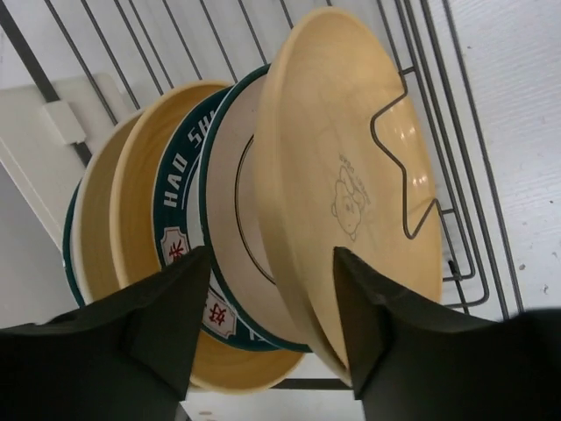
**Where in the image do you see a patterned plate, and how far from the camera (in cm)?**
(188, 219), 17.5 cm

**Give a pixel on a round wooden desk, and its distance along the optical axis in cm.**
I'd need a view that shows the round wooden desk, and this one doesn't.

